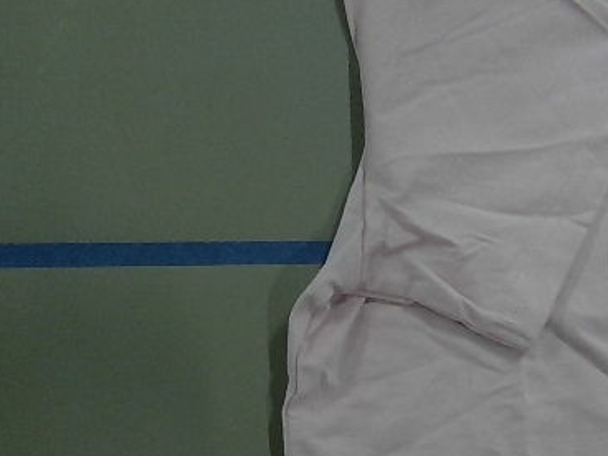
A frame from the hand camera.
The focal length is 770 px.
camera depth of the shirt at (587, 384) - 31.5cm
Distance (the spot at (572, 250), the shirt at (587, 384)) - 5.9cm
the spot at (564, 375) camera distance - 31.6cm
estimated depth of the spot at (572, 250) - 33.1cm
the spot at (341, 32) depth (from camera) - 35.7cm
